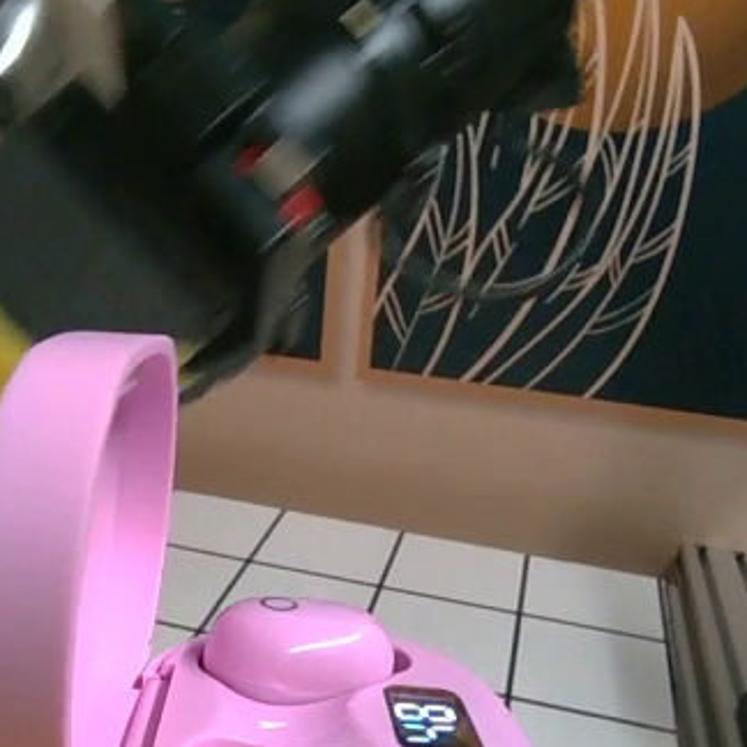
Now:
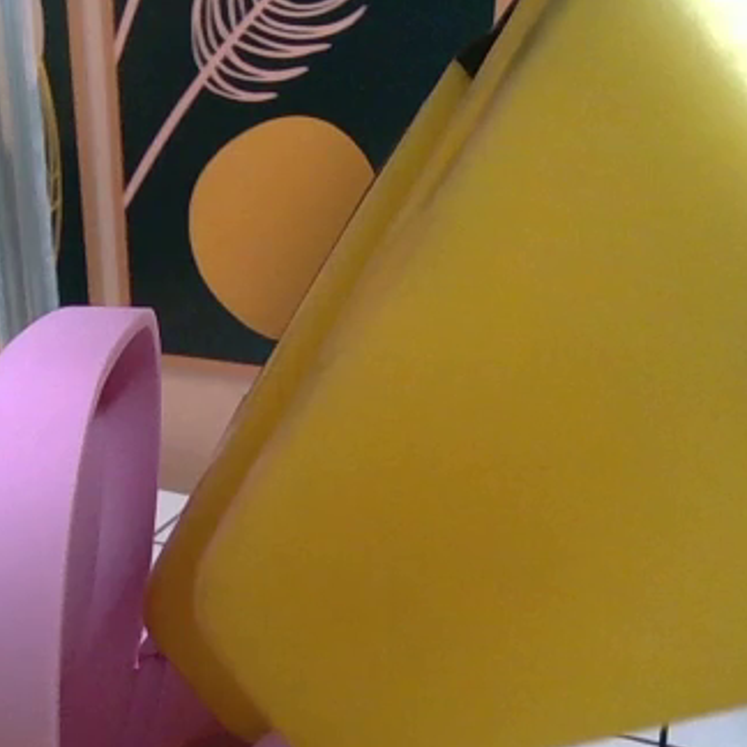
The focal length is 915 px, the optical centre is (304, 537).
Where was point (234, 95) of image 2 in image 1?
hidden
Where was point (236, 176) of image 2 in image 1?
hidden
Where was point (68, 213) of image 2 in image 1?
out of view
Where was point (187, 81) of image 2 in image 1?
hidden
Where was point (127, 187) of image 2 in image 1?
out of view
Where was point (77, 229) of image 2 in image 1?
out of view
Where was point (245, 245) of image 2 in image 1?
hidden
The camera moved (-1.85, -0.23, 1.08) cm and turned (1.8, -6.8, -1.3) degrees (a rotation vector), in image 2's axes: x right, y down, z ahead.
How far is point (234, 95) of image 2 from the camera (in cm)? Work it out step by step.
In image 1: hidden, so can't triangulate
Depth ≈ 72.5 cm
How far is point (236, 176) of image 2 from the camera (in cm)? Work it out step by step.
In image 1: hidden, so can't triangulate
Depth ≈ 75.1 cm
